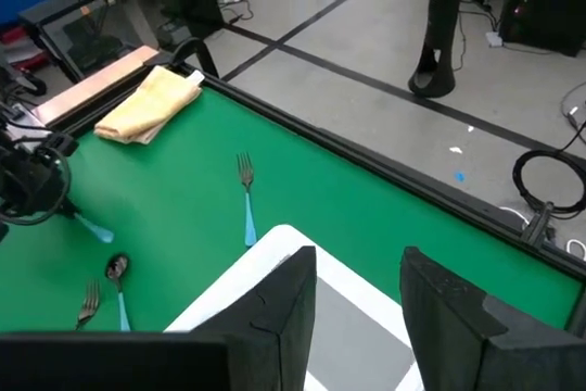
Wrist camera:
L/R offset to the teal handle at (250, 218) from the tips (centimetres)?
left 12.2

how far do the fingers have to go forward to get to the teal handle at (250, 218)
I need it in centimetres.
38.9

